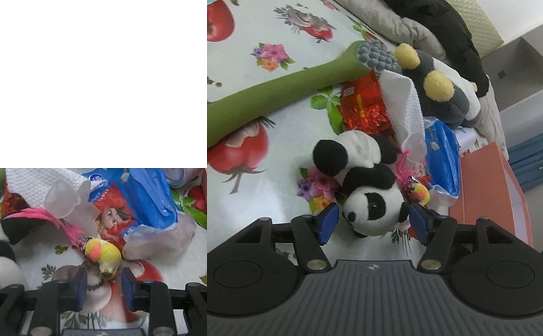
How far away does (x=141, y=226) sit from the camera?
0.612 feet

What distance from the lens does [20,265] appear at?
20.7cm

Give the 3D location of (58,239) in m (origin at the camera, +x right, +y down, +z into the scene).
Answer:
(-0.049, -0.013, 0.224)

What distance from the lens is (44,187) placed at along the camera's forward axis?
192 mm

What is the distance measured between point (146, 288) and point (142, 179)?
12.2 cm

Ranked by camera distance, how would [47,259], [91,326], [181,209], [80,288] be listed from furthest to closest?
[181,209] > [47,259] > [91,326] > [80,288]

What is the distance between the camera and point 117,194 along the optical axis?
0.23 meters

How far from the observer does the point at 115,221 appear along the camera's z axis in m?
0.21

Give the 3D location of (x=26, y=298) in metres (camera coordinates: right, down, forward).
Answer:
(-0.037, 0.024, 0.095)

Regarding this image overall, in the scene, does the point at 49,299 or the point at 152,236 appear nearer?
the point at 49,299

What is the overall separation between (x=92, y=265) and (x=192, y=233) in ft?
0.36

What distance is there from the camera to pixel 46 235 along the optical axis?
22.8 centimetres

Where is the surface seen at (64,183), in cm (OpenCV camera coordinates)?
(-3.7, -6.5, 19.1)

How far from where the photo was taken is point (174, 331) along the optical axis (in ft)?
0.22

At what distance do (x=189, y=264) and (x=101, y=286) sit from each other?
0.09 meters

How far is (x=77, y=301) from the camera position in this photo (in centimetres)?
10.2

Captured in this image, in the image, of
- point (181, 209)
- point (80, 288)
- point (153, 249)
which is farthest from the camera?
point (181, 209)

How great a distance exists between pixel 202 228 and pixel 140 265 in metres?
0.09

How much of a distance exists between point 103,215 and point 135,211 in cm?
3.6

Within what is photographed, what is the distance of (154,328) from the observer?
0.225 ft

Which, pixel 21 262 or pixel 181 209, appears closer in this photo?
pixel 21 262

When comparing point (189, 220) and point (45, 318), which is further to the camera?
point (189, 220)

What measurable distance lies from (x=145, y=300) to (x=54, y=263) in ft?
0.41
